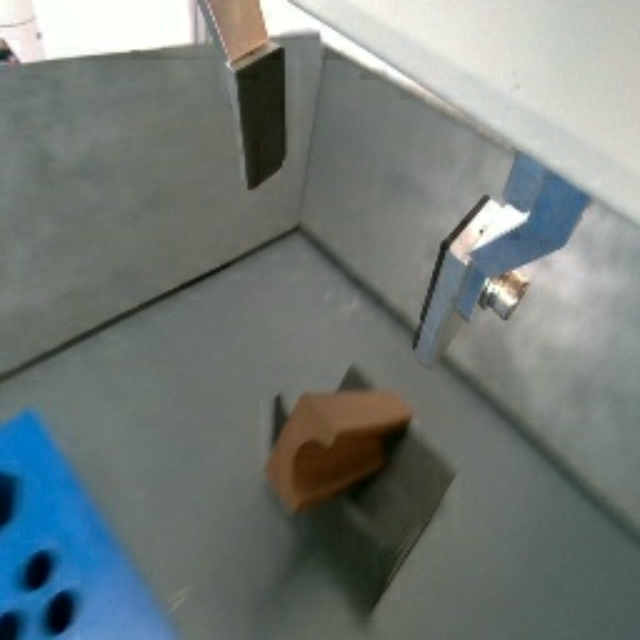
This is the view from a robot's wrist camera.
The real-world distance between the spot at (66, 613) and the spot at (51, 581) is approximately 2.0 cm.
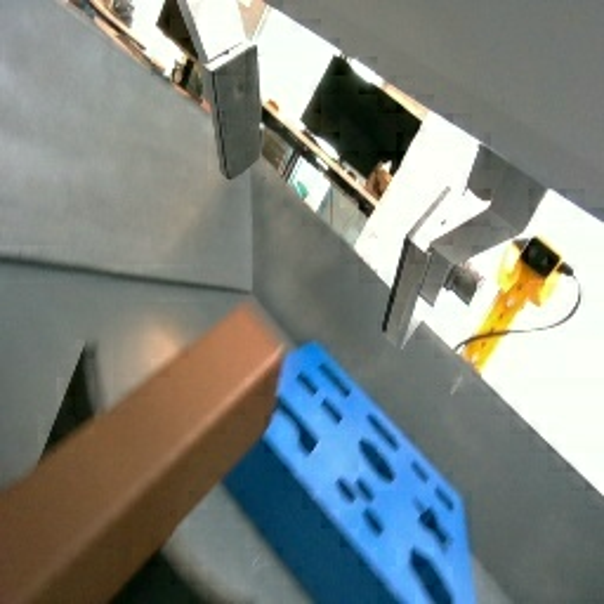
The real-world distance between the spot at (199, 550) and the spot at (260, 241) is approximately 44.9 cm.
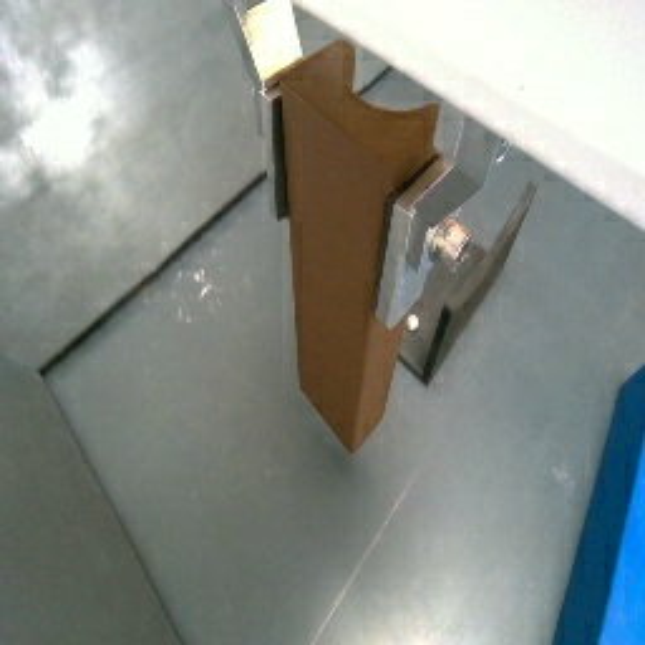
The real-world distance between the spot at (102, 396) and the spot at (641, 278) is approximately 46.3 cm.
